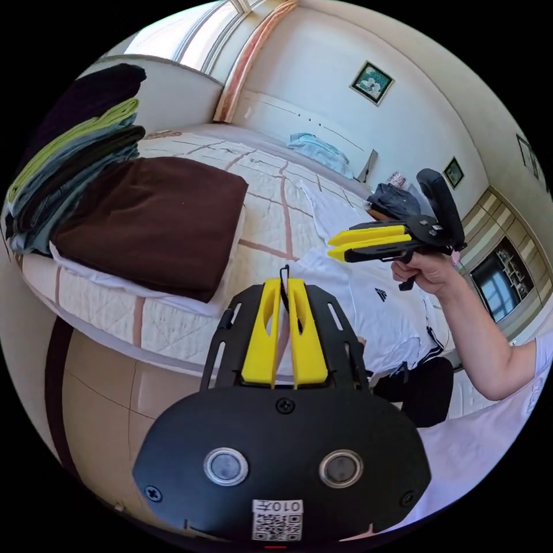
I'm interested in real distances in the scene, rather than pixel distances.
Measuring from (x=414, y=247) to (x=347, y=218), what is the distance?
433 mm

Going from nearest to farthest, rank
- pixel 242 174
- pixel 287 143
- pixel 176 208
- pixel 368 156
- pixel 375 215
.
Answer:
1. pixel 176 208
2. pixel 242 174
3. pixel 375 215
4. pixel 287 143
5. pixel 368 156

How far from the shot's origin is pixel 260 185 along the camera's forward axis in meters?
0.43

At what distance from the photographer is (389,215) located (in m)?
0.73

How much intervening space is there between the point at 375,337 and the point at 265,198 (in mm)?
412

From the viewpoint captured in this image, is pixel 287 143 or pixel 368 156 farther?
pixel 368 156

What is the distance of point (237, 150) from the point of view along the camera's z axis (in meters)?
0.62

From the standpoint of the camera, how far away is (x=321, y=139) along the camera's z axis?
158.2 cm

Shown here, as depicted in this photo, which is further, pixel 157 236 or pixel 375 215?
pixel 375 215

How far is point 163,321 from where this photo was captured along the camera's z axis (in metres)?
0.17

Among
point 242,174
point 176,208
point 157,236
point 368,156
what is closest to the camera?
point 157,236

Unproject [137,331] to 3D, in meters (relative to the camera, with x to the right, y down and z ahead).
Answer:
(-0.188, 0.065, 0.159)

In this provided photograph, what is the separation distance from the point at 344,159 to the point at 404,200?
1471mm

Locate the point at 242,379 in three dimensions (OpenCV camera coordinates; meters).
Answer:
(-0.016, 0.042, 0.062)

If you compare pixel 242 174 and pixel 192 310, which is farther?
pixel 242 174

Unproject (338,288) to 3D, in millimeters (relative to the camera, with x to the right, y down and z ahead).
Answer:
(109, 11, 285)

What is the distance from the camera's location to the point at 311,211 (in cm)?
44.6

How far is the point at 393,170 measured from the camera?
1789mm

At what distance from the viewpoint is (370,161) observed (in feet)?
5.77

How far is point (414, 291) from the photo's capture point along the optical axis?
0.44m

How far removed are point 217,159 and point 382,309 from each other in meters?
0.69

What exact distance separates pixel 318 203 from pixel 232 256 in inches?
16.99

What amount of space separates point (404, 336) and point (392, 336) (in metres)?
0.05
